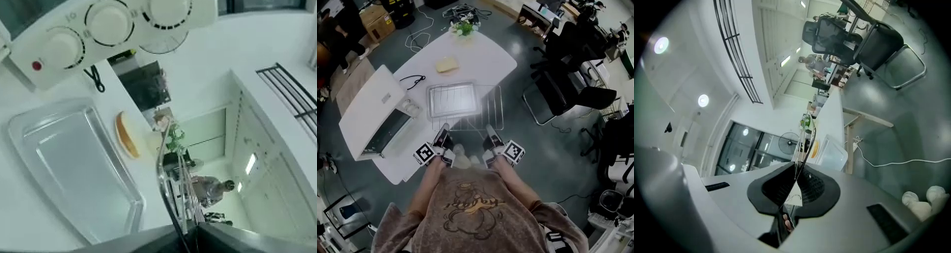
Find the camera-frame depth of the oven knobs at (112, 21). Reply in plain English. About 15.0 centimetres.
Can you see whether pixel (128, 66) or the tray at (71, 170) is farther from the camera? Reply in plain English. That would be pixel (128, 66).
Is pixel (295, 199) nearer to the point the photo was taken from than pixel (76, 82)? no
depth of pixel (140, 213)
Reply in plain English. I'd estimate 37.9 centimetres.
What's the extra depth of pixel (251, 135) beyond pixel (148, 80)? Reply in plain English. About 108.9 centimetres further away.
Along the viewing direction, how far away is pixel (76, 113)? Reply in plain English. Pixel (76, 113) sits about 29.9 centimetres away.
